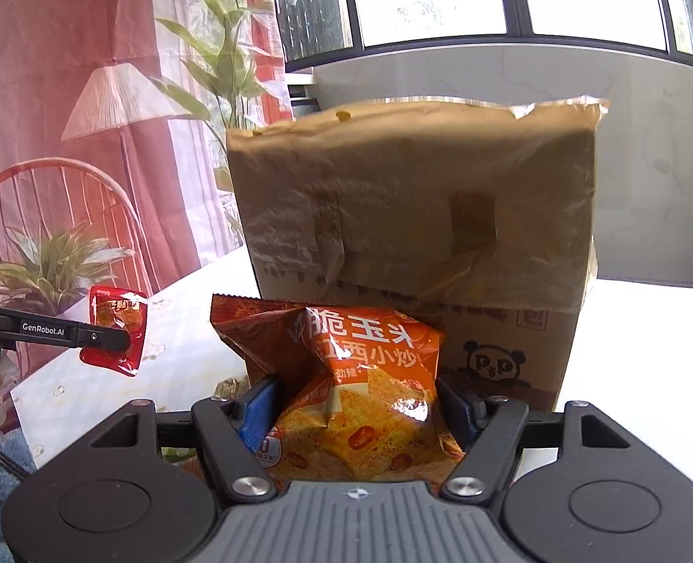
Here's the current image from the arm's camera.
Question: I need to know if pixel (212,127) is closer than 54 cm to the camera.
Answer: No.

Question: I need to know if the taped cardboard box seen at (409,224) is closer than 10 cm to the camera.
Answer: No.

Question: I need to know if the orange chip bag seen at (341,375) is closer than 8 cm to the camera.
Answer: No.

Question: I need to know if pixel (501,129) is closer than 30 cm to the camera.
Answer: Yes.

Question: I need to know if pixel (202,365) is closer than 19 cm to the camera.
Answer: No.

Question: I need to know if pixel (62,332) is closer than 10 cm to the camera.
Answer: No.

